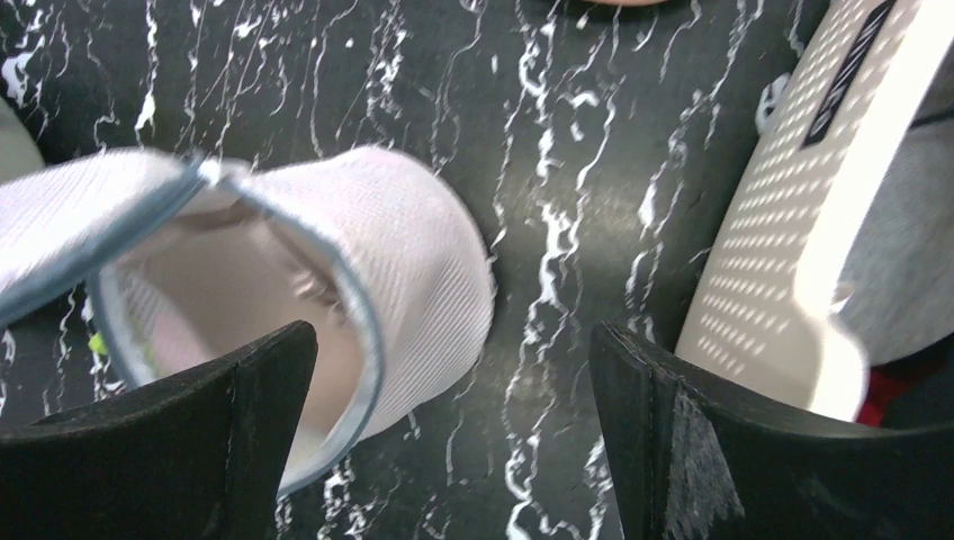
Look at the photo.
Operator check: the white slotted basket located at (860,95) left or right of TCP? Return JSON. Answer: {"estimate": "right"}
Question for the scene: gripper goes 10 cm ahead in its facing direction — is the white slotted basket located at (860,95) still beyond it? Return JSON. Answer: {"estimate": false}
